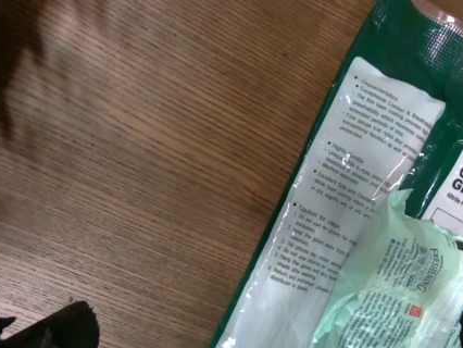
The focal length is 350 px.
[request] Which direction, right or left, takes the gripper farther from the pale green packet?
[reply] left
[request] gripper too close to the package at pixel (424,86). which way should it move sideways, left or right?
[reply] left
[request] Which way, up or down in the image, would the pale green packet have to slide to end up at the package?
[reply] up
